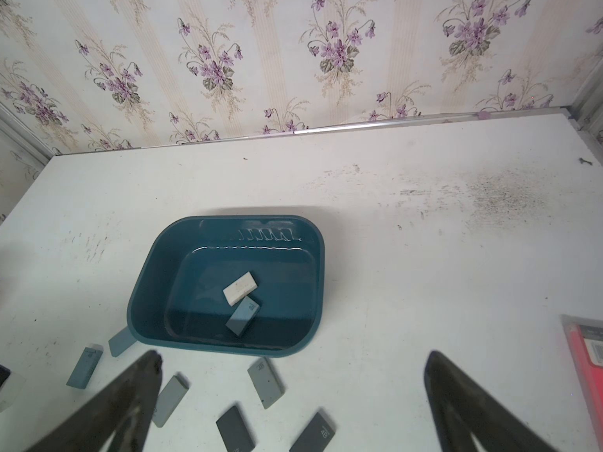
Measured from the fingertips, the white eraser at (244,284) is 29.1 centimetres away.
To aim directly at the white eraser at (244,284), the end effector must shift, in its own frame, down.
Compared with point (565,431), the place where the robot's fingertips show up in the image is higher.
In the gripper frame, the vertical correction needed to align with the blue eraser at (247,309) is 17.7 centimetres down.
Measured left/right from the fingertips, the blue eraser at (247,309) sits 5.7 centimetres to the left.
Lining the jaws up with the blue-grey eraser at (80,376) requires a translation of 28.0 centimetres to the left and 24.9 centimetres down.
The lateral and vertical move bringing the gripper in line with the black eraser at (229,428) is 6.6 centimetres to the left and 23.9 centimetres down.
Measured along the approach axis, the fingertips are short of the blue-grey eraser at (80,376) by 16.1 centimetres.
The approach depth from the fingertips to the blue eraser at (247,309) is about 20.4 centimetres.
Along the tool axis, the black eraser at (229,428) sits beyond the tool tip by 10.0 centimetres.
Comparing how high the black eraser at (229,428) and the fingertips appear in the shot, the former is lower.
